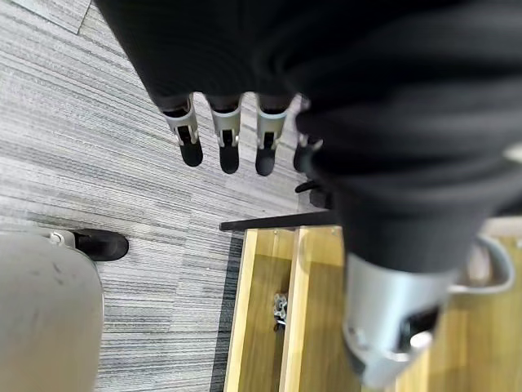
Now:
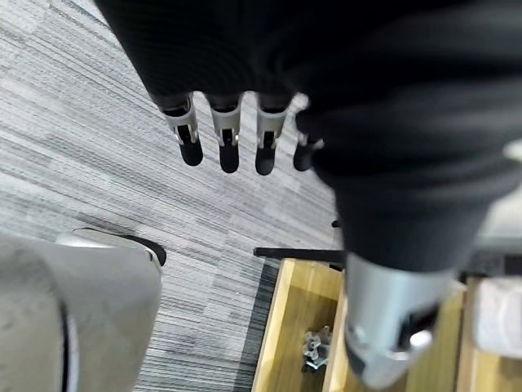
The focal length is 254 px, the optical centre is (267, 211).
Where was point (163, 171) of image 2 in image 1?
[112, 158]
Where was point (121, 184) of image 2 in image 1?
[68, 177]
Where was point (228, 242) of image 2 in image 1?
[192, 222]
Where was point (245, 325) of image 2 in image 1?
[220, 297]
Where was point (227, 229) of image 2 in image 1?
[189, 208]
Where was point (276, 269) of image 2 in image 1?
[242, 240]
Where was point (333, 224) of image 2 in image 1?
[297, 190]
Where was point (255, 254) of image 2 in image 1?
[221, 229]
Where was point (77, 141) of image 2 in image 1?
[11, 138]
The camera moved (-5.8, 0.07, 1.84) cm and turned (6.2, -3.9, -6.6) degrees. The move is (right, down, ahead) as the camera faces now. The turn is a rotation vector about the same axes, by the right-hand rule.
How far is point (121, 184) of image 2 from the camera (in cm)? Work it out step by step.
Same point in image 1: (68, 177)
Lens distortion: small
Corrected for the turn = (68, 177) rotated by (-6.2, 3.9, 6.6) degrees = (100, 185)
Parallax in x = 100 - 121 = -21 px
Pixels from centre = 100 - 267 = -167 px
Depth = (focal length * move right - pixels from centre * move ahead) / parallax = (254 * (-5.8) - (-167) * 1.84) / (-21) = (-1473.2 - (-307.28)) / (-21) = -1165.92 / (-21) = 55.5 cm
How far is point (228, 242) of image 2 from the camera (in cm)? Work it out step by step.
Same point in image 1: (192, 222)
Lens distortion: small
Corrected for the turn = (192, 222) rotated by (-6.2, 3.9, 6.6) degrees = (208, 242)
Parallax in x = 208 - 228 = -20 px
Pixels from centre = 208 - 267 = -59 px
Depth = (focal length * move right - pixels from centre * move ahead) / parallax = (254 * (-5.8) - (-59) * 1.84) / (-20) = (-1473.2 - (-108.56)) / (-20) = -1364.64 / (-20) = 68.2 cm
